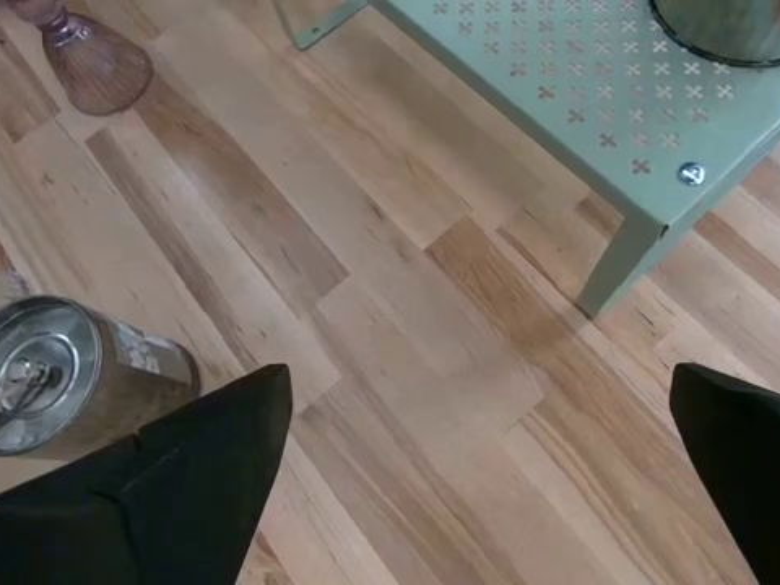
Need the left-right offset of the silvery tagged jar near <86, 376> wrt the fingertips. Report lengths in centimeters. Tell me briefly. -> Around 17.5 cm to the left.
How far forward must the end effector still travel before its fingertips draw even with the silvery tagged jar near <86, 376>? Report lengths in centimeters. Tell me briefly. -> Around 11.6 cm to go.
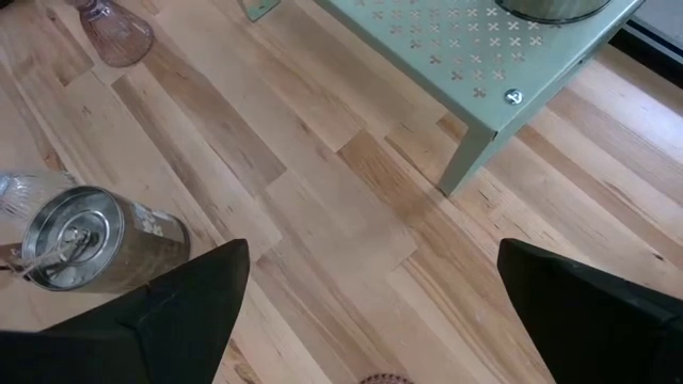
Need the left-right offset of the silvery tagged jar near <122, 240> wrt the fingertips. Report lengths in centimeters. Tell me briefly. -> Around 17.0 cm to the left.
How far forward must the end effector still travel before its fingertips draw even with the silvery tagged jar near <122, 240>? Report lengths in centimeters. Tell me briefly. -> Around 11.8 cm to go.
